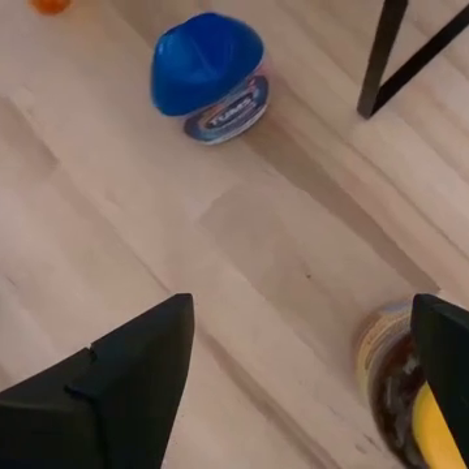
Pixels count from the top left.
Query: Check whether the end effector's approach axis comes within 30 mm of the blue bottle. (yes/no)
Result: No
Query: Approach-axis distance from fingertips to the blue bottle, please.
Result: Roughly 143 mm
